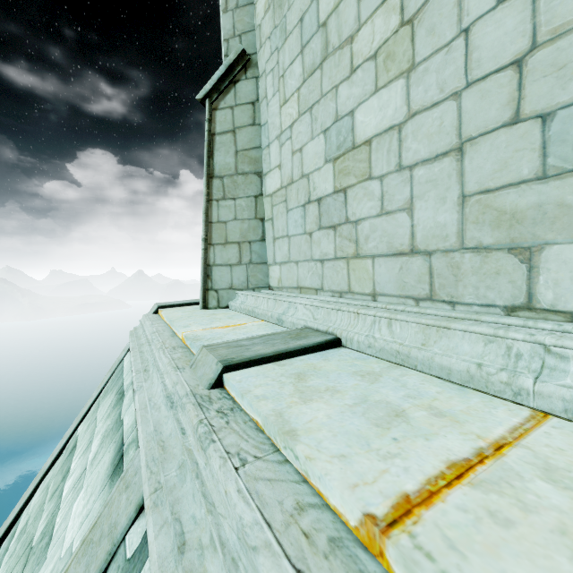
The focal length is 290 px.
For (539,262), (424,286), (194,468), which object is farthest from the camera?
(424,286)

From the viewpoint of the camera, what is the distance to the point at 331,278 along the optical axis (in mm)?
3213

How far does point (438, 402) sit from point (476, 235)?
1.15 m

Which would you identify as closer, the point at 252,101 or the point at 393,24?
the point at 393,24

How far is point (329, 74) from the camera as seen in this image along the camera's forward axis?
2.99 m

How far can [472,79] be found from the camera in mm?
1826

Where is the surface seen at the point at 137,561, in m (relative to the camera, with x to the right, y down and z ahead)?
(-0.74, 1.36, 1.42)

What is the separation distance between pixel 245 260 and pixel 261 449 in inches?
146

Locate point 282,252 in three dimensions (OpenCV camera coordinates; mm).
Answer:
(-58, -500, 4152)

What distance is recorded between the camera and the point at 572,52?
4.67 ft

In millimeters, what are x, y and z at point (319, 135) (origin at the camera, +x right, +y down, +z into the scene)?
(366, -1692, 3213)

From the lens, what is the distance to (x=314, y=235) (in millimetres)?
3426

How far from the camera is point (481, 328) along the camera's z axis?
1.50 meters

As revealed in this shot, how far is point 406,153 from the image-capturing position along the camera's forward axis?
7.49 ft

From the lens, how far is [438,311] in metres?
2.05

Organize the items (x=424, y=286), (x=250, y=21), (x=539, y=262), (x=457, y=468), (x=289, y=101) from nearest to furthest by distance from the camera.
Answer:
(x=457, y=468) → (x=539, y=262) → (x=424, y=286) → (x=289, y=101) → (x=250, y=21)

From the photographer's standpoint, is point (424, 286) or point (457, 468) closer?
point (457, 468)

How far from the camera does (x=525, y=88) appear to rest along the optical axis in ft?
5.23

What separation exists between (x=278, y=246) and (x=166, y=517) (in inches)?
135

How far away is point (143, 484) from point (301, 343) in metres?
1.28

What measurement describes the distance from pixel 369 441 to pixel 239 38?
5.65 metres

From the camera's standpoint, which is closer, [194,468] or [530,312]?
[194,468]

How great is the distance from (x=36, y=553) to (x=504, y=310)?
15.0 ft
